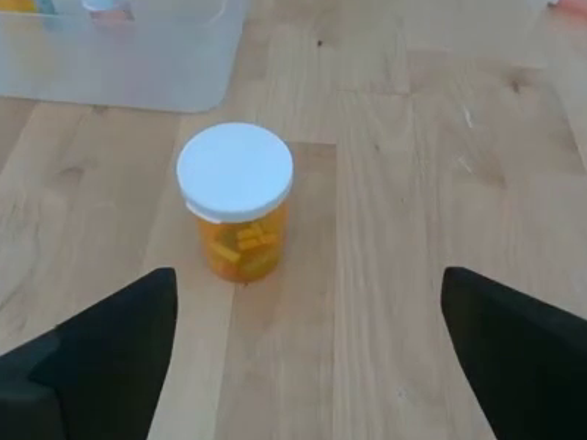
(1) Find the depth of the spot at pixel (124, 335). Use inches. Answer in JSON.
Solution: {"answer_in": 3.0}
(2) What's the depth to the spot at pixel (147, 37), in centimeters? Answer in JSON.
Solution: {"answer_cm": 23.6}
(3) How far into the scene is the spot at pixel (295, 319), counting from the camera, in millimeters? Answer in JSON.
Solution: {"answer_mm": 218}
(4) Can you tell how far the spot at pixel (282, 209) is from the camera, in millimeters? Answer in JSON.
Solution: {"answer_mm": 193}
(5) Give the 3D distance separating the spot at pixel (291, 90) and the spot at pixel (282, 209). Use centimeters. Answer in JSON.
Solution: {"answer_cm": 13.1}
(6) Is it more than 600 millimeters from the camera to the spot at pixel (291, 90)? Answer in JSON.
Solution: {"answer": false}
